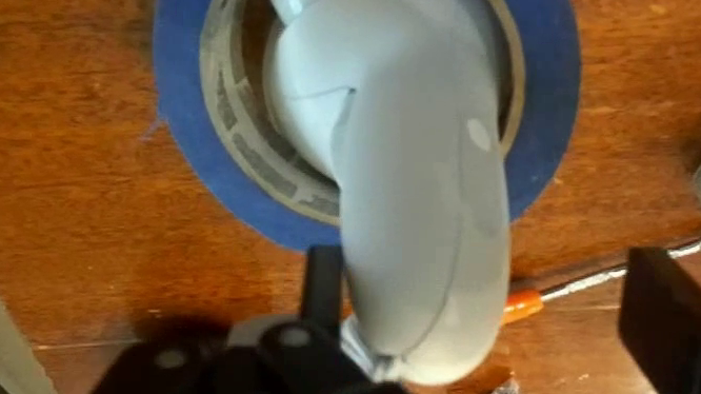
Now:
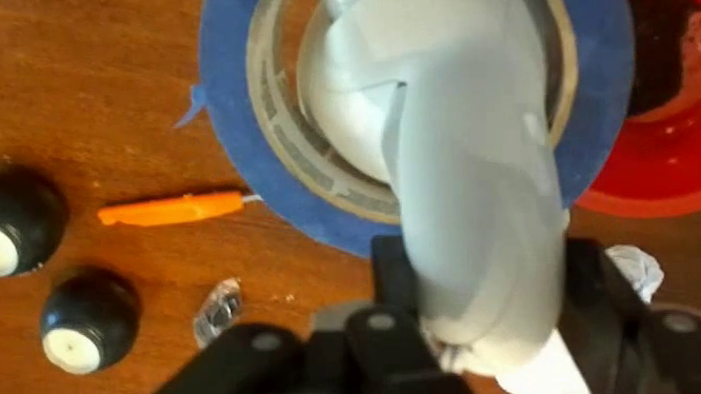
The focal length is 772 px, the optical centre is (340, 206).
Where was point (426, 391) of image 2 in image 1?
on the gripper
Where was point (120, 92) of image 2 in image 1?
hidden
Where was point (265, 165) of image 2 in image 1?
moved
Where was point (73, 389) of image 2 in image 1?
out of view
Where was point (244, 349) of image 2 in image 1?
on the gripper
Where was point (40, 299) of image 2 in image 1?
out of view
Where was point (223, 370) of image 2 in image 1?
on the gripper
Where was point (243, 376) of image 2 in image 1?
on the gripper
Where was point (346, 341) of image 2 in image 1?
on the gripper
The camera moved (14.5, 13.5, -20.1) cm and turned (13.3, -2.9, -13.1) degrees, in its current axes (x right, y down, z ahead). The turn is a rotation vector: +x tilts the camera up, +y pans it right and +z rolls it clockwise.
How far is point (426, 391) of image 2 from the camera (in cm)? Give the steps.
In image 1: it moves with the camera, so can't triangulate
Depth by eye ≈ 10.0 cm
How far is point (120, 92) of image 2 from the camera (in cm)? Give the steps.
In image 1: hidden, so can't triangulate
Depth by eye ≈ 48.3 cm
